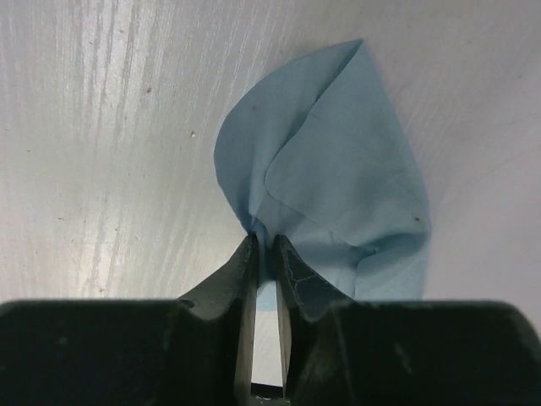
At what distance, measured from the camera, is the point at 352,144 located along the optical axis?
0.126m

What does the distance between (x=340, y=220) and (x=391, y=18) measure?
0.257 ft

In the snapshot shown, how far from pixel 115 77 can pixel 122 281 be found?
0.099 m

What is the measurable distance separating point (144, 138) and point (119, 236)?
0.167 ft

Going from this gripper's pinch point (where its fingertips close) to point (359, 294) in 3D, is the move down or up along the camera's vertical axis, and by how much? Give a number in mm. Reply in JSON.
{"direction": "down", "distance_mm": 30}

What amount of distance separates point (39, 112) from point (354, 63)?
11.2 cm

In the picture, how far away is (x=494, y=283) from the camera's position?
6.96 inches

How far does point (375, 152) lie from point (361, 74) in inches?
1.20

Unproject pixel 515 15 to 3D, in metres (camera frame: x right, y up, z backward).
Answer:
(0.079, 0.061, -0.106)

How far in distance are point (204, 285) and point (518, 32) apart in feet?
0.423

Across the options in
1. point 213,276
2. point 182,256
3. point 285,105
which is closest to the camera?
point 213,276

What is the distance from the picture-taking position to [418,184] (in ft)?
0.450

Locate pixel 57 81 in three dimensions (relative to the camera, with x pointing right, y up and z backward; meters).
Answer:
(-0.072, 0.041, -0.111)

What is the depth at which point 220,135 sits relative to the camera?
123mm

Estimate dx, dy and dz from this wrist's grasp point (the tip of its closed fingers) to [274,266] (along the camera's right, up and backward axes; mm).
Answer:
(4, -13, -7)

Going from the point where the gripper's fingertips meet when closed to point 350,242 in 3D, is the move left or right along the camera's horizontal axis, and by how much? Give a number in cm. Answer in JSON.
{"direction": "right", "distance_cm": 3.9}

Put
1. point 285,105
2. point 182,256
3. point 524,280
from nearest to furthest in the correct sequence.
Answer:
point 285,105
point 182,256
point 524,280

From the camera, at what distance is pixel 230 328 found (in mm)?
49

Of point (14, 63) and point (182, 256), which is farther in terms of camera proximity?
point (182, 256)

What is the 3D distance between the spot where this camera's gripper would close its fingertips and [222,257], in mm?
24

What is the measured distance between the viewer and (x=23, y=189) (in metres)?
0.132

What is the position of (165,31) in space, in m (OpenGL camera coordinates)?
(-0.033, 0.055, -0.104)

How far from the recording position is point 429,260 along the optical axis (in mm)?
165

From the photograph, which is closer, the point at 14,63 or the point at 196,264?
the point at 14,63

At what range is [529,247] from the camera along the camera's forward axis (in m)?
0.163

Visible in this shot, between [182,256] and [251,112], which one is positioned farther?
[182,256]

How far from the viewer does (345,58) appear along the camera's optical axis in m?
0.111
